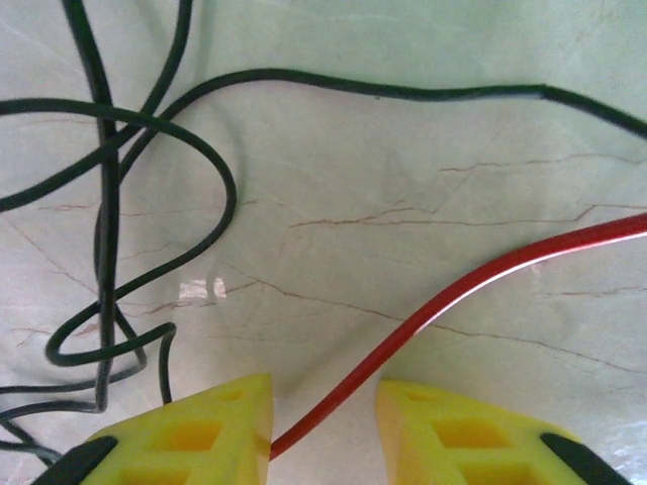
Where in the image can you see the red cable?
(455,298)

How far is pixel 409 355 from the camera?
0.085m

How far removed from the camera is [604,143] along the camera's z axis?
0.197 ft

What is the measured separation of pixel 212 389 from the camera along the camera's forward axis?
81 mm

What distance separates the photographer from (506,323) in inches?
3.05

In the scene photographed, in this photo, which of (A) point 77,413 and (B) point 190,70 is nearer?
(B) point 190,70

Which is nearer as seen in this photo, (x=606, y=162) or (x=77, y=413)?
(x=606, y=162)

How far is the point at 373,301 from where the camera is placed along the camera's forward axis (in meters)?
0.080

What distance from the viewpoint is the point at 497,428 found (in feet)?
0.216

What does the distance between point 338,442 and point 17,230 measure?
3.52 inches

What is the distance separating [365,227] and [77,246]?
61 mm

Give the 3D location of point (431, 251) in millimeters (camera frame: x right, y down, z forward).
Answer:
(21, 1, 73)

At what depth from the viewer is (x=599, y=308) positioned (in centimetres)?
7.3

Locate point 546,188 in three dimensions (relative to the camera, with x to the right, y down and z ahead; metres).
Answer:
(0.037, -0.009, 0.064)

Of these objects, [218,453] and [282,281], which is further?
[282,281]

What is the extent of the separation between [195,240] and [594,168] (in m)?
0.071

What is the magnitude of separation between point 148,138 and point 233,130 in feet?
0.052

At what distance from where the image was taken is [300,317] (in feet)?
0.276
